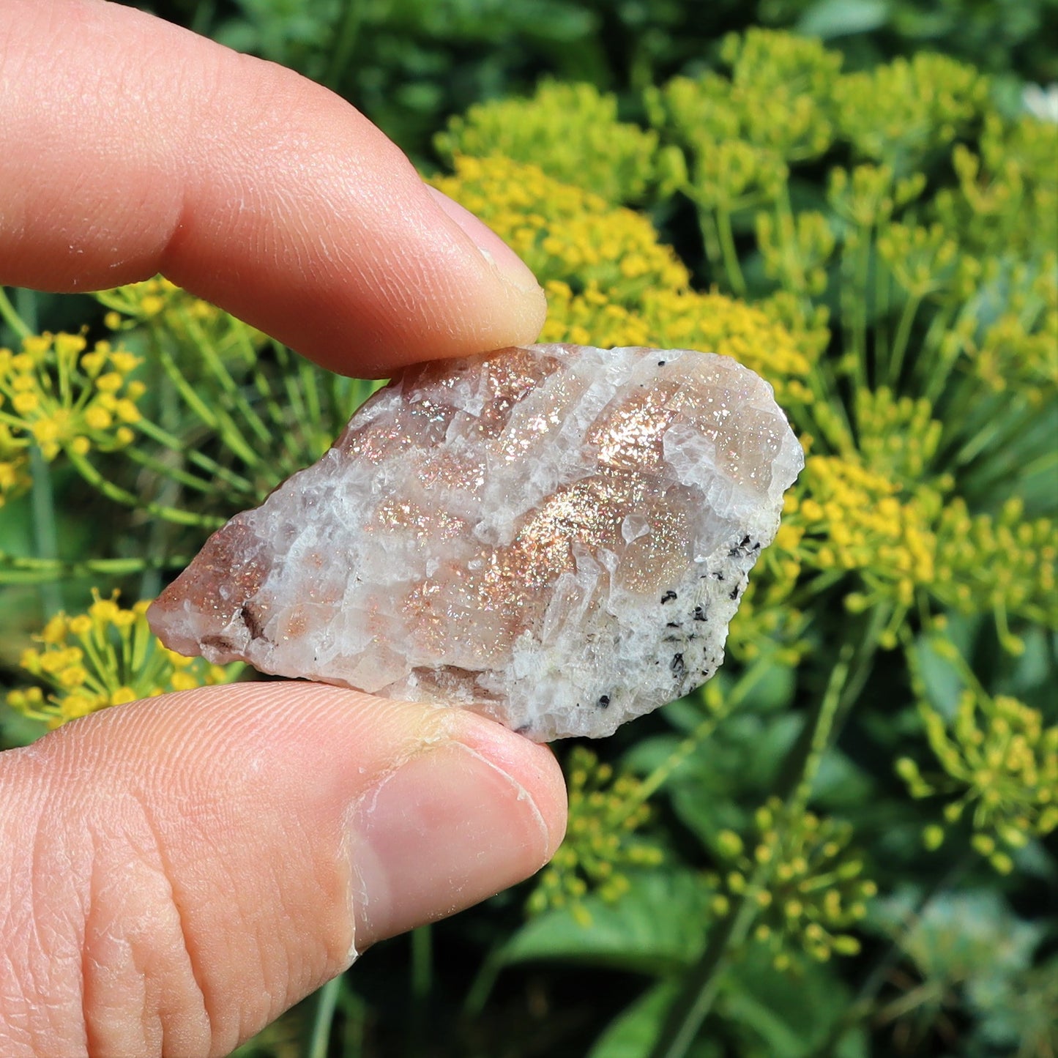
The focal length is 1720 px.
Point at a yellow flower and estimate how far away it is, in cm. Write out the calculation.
Position in the image: (564, 228)
Edges: (437, 178), (682, 288)
Size in the image = sqrt((682 - 437)^2 + (288 - 178)^2) = 269 px
Real size: about 3.7 cm
Distance = focal length * real size / size in the image = 1720 * 3.7 / 269 = 23.7 cm
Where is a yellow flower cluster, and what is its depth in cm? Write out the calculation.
Position in the image: (682, 329)
Edges: (549, 304), (807, 354)
Size in the image = sqrt((807 - 549)^2 + (354 - 304)^2) = 263 px
Real size: about 3.5 cm
Distance = focal length * real size / size in the image = 1720 * 3.5 / 263 = 22.9 cm
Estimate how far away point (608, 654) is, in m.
0.190
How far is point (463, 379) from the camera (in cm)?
20.0
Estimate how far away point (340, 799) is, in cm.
18.2
